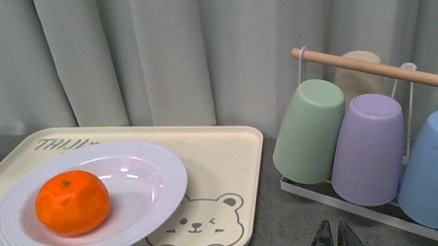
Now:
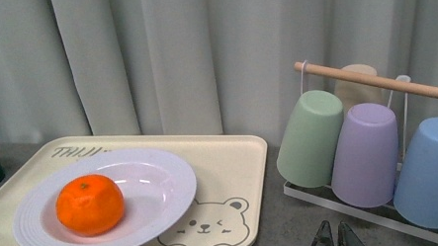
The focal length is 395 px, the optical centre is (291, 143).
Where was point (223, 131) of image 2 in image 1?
[217, 121]
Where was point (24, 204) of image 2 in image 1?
[2, 202]
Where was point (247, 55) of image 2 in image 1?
[241, 41]
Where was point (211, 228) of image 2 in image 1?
[203, 227]
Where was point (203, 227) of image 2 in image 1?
[194, 226]
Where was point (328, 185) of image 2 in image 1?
[328, 180]
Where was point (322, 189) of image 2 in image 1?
[322, 184]
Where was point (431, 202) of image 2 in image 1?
out of view
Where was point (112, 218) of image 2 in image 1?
[96, 217]
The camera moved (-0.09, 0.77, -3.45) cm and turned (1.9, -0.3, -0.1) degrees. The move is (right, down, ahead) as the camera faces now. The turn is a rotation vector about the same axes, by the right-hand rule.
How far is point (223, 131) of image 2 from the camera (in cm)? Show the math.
Match in image 1: (217, 121)
Lens distortion: small
Corrected for the turn = (217, 121) rotated by (-1.9, 0.3, 0.1) degrees = (219, 134)
Shift in x = 219 - 223 = -4 px, too small to triangulate
Estimated depth ≈ 70.6 cm
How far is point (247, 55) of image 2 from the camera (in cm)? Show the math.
Match in image 1: (241, 41)
Lens distortion: small
Corrected for the turn = (241, 41) rotated by (-1.9, 0.3, 0.1) degrees = (244, 55)
Shift in x = 244 - 247 = -3 px, too small to triangulate
Estimated depth ≈ 61.2 cm
